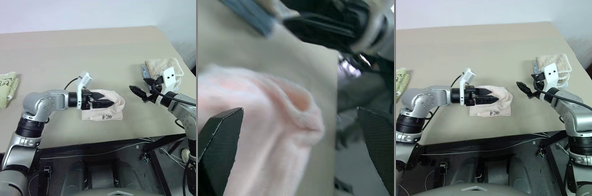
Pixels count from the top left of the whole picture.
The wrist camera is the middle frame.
Along the viewing direction, how far away is the point at x=245, y=36?
1. 0.152 m
2. 0.049 m
3. 0.268 m
4. 0.086 m
3.
Please determine how far apart the point at x=264, y=156 and the point at x=248, y=12 are.
1. 0.435 m
2. 0.248 m
2.
Can you tell me which is farther away, the point at x=264, y=64 or the point at x=353, y=43?
1. the point at x=264, y=64
2. the point at x=353, y=43
1.
How far is the point at x=264, y=64 to the point at x=390, y=124?
1. 0.211 m
2. 0.302 m
3. 0.147 m
4. 0.103 m
1.
Next: the point at x=390, y=124 or the point at x=264, y=156, which is closer to the camera?
1. the point at x=390, y=124
2. the point at x=264, y=156
1.
At what distance from the camera does the point at x=248, y=12 appear?
1. 0.279 m
2. 0.128 m
1.
